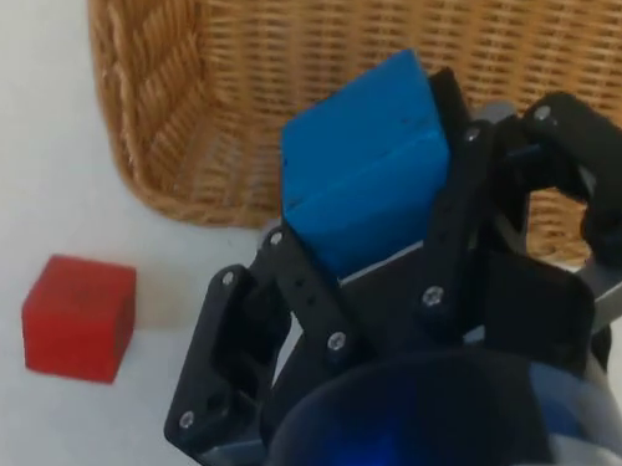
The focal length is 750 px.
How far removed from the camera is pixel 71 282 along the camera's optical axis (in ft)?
1.39

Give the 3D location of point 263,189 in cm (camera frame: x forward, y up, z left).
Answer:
(35.3, 2.0, 2.2)

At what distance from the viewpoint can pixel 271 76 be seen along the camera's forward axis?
14.00 inches

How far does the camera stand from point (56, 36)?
0.37 meters

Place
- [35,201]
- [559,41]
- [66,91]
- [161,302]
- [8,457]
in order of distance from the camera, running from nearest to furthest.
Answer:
[559,41]
[66,91]
[35,201]
[161,302]
[8,457]

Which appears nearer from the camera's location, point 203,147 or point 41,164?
point 203,147

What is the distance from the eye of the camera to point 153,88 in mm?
327

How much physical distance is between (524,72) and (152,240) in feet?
0.71

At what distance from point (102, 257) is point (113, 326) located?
0.05m

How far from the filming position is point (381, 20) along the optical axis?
0.34 m

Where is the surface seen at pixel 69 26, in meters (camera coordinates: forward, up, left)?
(0.364, 0.099, 0.116)

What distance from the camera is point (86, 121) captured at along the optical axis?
0.39 metres

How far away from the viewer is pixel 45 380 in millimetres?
500

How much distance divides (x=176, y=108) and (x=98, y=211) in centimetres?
10.3

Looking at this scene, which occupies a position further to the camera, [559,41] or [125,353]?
[125,353]

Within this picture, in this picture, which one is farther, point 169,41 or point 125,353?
point 125,353

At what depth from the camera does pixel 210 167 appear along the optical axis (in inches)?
14.09

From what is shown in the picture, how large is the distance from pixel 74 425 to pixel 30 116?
0.24 meters

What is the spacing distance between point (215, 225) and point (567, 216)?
0.16 m

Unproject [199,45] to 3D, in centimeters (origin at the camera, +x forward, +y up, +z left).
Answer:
(35.1, 8.7, 5.1)

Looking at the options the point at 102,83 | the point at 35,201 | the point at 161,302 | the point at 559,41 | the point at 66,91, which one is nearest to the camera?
the point at 102,83

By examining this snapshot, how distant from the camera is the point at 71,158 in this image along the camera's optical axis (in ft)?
1.33

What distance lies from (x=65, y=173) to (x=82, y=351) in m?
0.10
